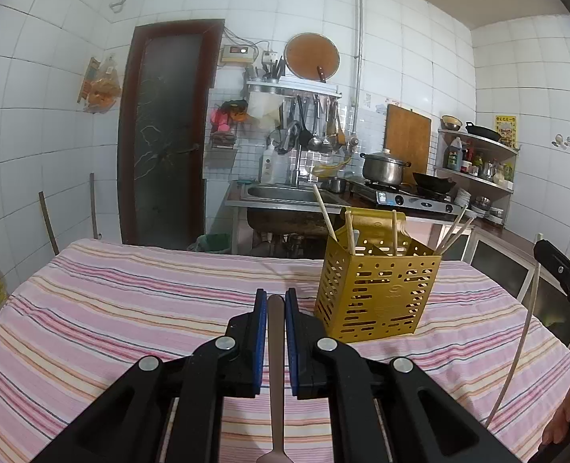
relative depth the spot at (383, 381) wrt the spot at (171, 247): -1.6 metres.
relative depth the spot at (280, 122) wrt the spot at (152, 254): 0.9 metres.
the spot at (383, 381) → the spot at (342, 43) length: 1.9 metres.
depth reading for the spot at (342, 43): 1.3 metres.
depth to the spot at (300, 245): 1.4 metres.
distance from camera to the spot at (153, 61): 1.2 metres.
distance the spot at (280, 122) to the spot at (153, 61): 1.0 metres.
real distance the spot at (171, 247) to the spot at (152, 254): 1.3 metres.
